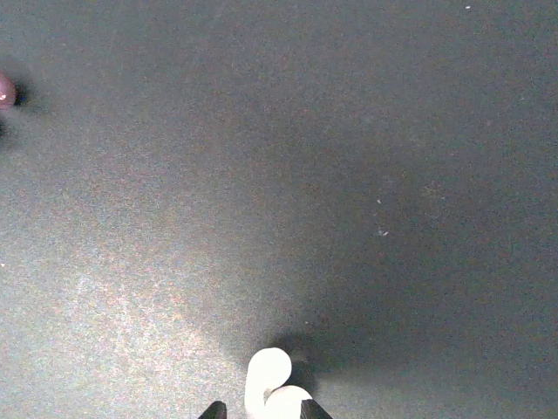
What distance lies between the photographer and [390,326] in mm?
121

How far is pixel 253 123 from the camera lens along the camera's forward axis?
0.12 metres

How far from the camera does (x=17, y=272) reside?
0.13 meters

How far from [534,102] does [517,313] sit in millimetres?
63

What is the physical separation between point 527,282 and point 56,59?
0.565 ft

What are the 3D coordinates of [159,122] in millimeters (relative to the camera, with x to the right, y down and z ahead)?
(-41, -30, 127)

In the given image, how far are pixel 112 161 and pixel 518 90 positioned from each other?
131 mm

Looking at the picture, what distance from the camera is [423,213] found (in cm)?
12.0

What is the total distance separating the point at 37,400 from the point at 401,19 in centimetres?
18.2

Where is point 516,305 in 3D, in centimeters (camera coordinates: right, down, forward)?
(7.2, 2.9, 11.8)

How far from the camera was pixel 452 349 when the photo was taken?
0.12 metres

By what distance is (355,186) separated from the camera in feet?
0.40

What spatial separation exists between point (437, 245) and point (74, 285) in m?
0.12

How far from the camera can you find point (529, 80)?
11.7 cm

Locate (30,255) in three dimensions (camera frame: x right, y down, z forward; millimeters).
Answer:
(-91, 17, 132)

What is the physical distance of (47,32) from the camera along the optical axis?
0.13 meters

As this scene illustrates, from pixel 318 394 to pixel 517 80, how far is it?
0.377 ft

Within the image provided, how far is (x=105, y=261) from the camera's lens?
0.424 ft
